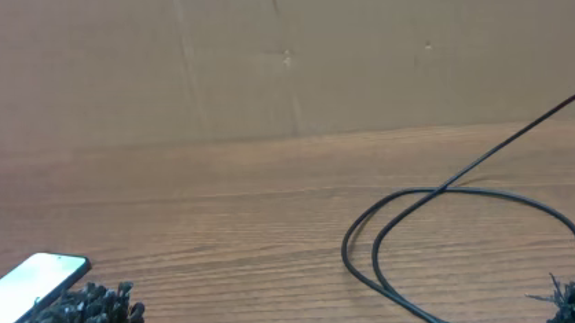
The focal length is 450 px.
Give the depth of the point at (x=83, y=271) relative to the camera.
0.447 metres

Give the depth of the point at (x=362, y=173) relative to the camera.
0.508 metres

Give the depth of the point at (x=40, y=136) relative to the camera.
0.750 metres

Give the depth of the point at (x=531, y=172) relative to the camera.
0.441 metres

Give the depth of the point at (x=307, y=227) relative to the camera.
0.442 metres

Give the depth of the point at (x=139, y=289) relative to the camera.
0.413 metres

